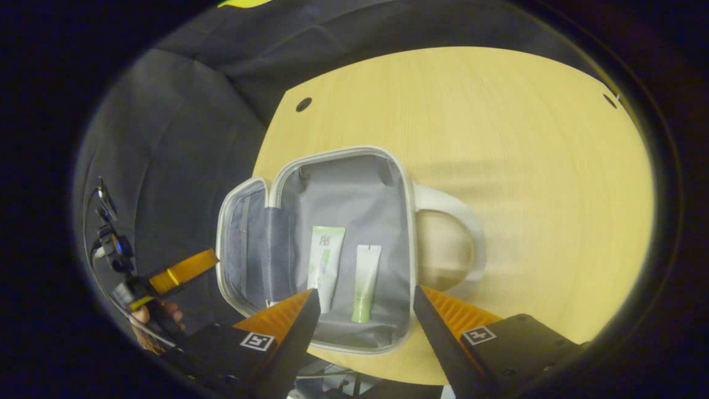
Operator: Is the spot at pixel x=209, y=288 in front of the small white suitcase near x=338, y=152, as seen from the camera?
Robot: No
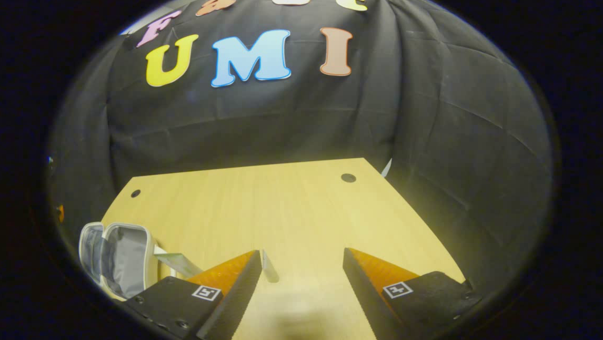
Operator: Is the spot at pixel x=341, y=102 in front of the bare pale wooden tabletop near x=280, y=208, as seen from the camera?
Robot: No
